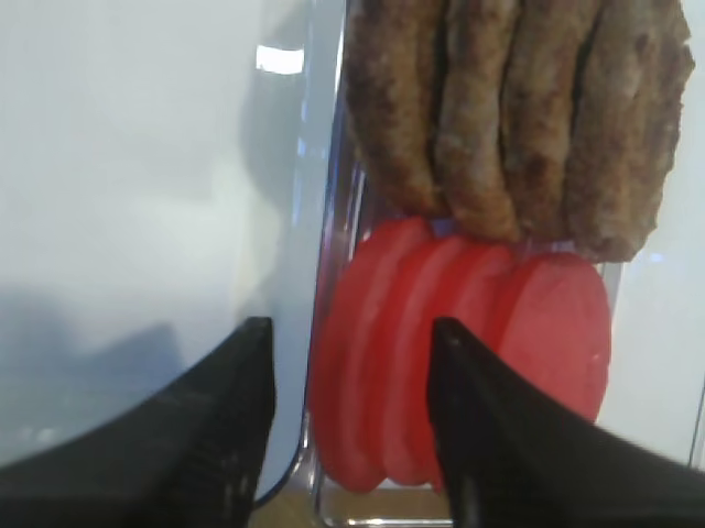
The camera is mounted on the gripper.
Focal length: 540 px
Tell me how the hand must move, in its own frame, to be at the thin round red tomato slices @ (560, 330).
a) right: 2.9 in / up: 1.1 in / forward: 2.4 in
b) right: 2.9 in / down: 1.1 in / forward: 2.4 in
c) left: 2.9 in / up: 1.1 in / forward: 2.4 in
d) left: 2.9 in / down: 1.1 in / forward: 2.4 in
b
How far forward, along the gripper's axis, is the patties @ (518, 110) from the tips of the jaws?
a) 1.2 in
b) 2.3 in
a
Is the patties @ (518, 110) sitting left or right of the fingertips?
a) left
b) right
b
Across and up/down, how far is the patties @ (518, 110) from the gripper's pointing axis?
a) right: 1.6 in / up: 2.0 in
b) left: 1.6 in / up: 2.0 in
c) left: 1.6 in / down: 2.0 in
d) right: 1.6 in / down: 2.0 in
a
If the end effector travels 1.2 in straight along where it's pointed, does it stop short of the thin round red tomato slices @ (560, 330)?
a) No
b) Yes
b
